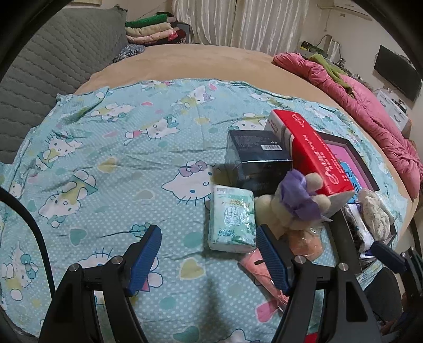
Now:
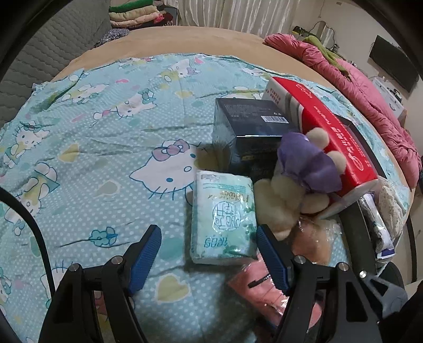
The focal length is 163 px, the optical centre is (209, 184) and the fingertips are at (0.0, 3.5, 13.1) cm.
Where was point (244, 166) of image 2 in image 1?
[248, 182]
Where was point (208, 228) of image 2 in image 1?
[221, 223]
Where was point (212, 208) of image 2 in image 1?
[224, 210]
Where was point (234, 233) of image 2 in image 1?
[239, 227]
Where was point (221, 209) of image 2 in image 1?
[230, 211]
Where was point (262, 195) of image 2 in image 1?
[261, 208]
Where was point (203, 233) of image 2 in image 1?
[218, 226]
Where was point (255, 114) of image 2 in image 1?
[256, 144]
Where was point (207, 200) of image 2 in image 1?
[221, 205]
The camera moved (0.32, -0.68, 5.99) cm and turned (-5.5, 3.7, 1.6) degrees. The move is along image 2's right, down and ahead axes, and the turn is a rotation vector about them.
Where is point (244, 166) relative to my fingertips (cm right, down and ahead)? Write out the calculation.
In image 1: (248, 182)
Lens distortion: small
With the camera's turn undone = (248, 182) rotated by (5.5, -3.7, -1.6) degrees = (237, 165)
Shift in x = 237 − 244 = -7 px, too small to triangulate
Depth by eye ≈ 15.4 cm
Right of the camera = (x − centre x) × depth ÷ focal length = (244 − 209) × 15.4 ÷ 163 = 3.3 cm
Down from the camera = (y − centre y) × depth ÷ focal length = (166 − 184) × 15.4 ÷ 163 = -1.7 cm
Offset = (right, down, depth) − fingertips = (3.3, -1.7, 15.4) − (0.0, 3.5, 13.1) = (3.3, -5.2, 2.3) cm
If I closed now, would that point be between the fingertips? no
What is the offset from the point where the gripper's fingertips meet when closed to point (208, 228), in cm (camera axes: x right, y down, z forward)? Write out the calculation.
In image 1: (221, 223)
Lens distortion: small
With the camera's turn undone = (221, 223) rotated by (5.5, -3.7, -1.6) degrees = (211, 206)
Shift in y = 206 − 228 = -22 px
Pixels from centre = 206 − 184 = 22 px
Depth = (focal length × move down − pixels from centre × move ahead) ÷ shift = (163 × (-0.68) − 22 × 5.99) ÷ (-22) = (-110.84 − 131.78) ÷ (-22) = -242.62 ÷ (-22) = 11.0 cm
Right of the camera = (x − centre x) × depth ÷ focal length = (208 − 209) × 11.0 ÷ 163 = -0.1 cm
Down from the camera = (y − centre y) × depth ÷ focal length = (228 − 184) × 11.0 ÷ 163 = 3.0 cm
Offset = (right, down, depth) − fingertips = (-0.1, 3.0, 11.0) − (0.0, 3.5, 13.1) = (-0.1, -0.5, -2.1) cm
If I closed now, would that point be between the fingertips? yes
